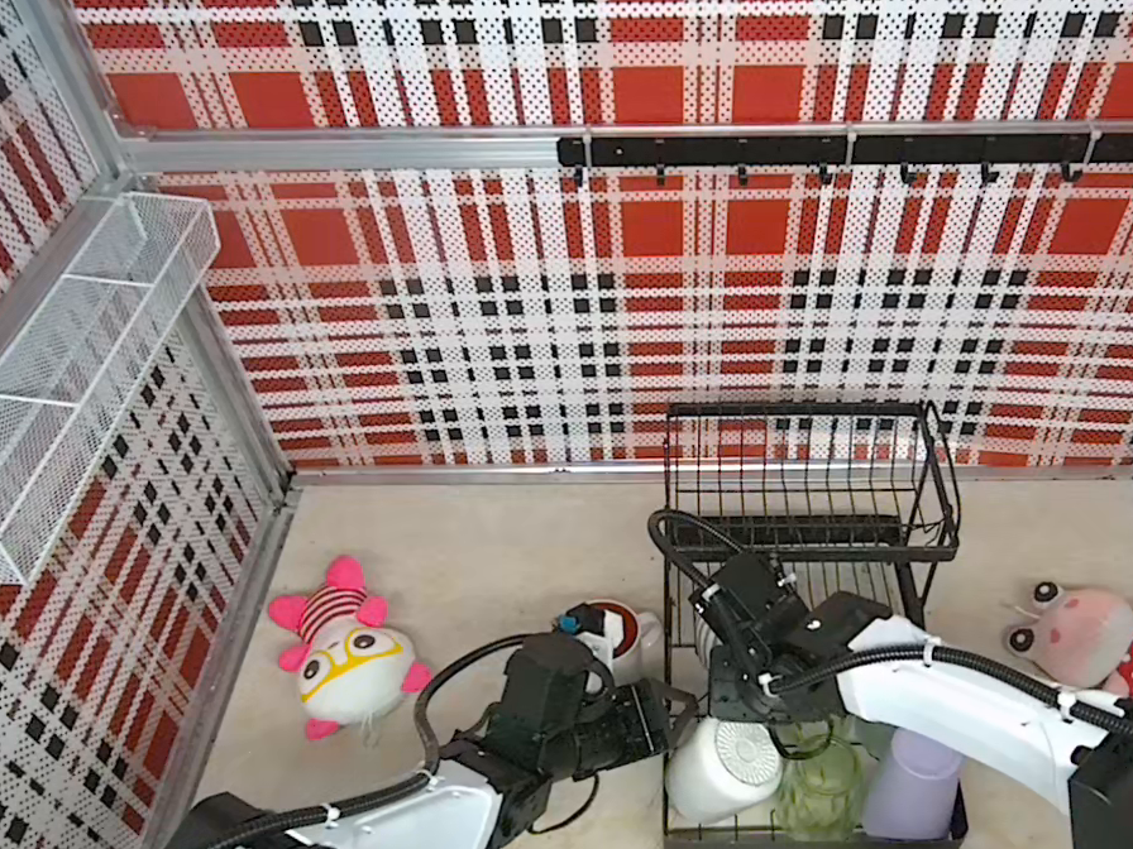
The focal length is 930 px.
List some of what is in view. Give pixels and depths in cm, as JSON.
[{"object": "pink white owl plush", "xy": [354, 670], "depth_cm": 95.5}]
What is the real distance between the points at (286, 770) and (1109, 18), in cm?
107.8
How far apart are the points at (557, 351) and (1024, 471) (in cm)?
65.1
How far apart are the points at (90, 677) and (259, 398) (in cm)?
42.8
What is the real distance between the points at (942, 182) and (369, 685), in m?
0.794
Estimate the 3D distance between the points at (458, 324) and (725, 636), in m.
0.600
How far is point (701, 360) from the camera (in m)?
1.164
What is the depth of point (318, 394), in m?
1.182
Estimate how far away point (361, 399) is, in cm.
119.5
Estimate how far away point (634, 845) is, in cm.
91.1
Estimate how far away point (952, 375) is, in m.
1.183
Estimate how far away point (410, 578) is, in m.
1.123
